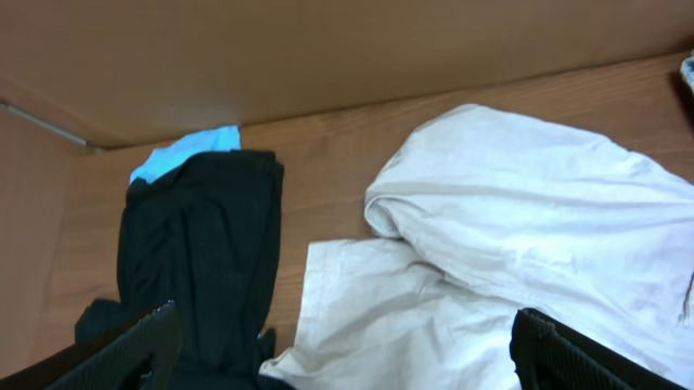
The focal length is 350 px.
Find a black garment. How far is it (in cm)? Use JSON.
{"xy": [198, 249], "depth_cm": 52.7}
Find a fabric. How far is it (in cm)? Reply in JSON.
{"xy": [218, 140], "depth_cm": 62.0}
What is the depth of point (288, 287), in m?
0.518
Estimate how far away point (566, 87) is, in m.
0.544
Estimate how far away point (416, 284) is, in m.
0.488
